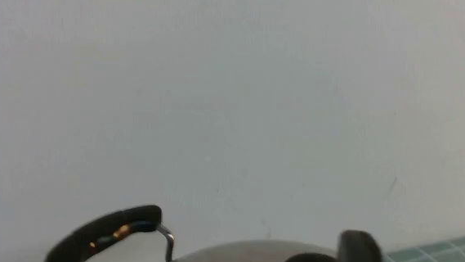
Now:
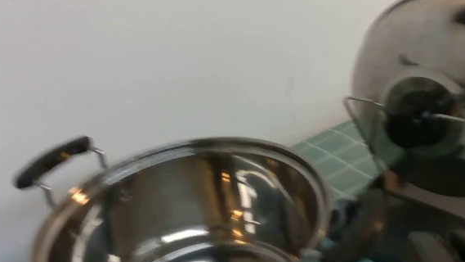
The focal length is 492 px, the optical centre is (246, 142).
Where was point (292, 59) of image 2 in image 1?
[401, 180]
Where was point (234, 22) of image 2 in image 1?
[354, 122]
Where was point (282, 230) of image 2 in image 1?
out of view
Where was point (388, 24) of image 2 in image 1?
out of view
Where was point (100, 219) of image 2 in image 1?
out of view
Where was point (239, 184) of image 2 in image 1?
out of view
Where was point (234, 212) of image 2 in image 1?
out of view
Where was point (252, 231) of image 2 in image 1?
out of view
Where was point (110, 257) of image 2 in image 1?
out of view
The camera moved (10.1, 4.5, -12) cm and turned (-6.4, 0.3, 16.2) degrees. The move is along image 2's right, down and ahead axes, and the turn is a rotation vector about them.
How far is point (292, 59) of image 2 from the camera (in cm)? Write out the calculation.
Match in image 1: (401, 180)
Lens distortion: small
Without the rotation = (401, 180) rotated by (6.4, -0.3, -16.2) degrees = (395, 81)
Parallax in x = 395 - 292 = 103 px
Pixels from centre = 395 - 246 = 149 px
Depth = (focal length × move right - pixels from centre × move ahead) / parallax = (492 × 10.1 - 149 × (-12)) / 103 = (4969.2 - (-1788)) / 103 = 6757.2 / 103 = 65.6 cm
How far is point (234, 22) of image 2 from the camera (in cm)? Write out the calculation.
Match in image 1: (354, 122)
Lens distortion: small
Without the rotation = (354, 122) rotated by (6.4, -0.3, -16.2) degrees = (335, 38)
Parallax in x = 335 - 234 = 101 px
Pixels from centre = 335 - 246 = 89 px
Depth = (focal length × move right - pixels from centre × move ahead) / parallax = (492 × 10.1 - 89 × (-12)) / 101 = (4969.2 - (-1068)) / 101 = 6037.2 / 101 = 59.8 cm
